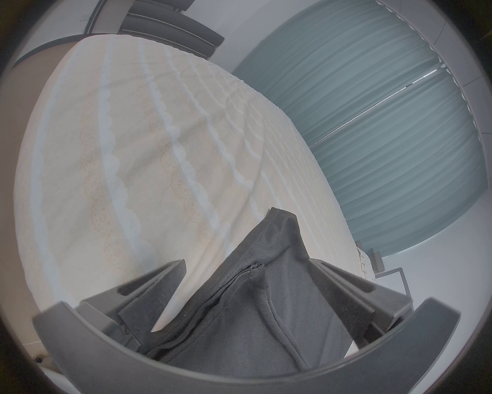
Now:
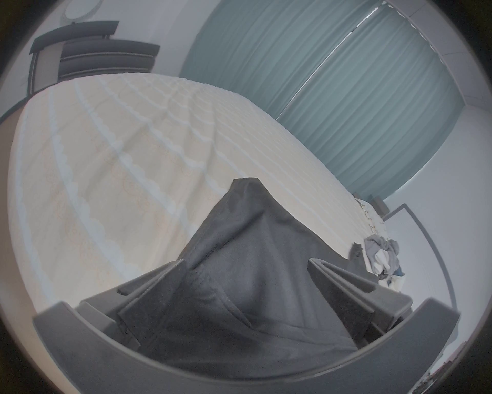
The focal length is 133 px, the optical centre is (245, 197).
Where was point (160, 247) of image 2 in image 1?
[197, 262]
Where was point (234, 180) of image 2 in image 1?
[272, 208]
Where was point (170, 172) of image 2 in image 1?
[219, 182]
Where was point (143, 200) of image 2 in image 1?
[190, 206]
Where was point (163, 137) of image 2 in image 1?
[218, 140]
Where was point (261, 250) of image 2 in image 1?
[278, 284]
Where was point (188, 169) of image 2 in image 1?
[236, 184]
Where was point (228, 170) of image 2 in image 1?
[268, 195]
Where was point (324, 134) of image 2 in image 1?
[348, 177]
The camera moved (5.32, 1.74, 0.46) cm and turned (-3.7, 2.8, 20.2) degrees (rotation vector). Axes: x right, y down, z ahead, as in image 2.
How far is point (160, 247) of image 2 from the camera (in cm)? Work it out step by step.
Same point in image 1: (197, 262)
Lens distortion: too large to triangulate
Depth by eye: about 10.8 cm
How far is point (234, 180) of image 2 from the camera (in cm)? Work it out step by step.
Same point in image 1: (272, 208)
Lens distortion: small
With the camera's turn undone = (272, 208) rotated by (3.7, -2.8, -20.2) degrees = (266, 191)
Shift in x = 266 - 234 = 32 px
Pixels from centre = 266 - 245 = 21 px
Depth = (focal length * move right - pixels from centre * move ahead) / shift = (133 * 5.32 - 21 * 0.46) / 32 = (707.56 - 9.66) / 32 = 697.9 / 32 = 21.8 cm
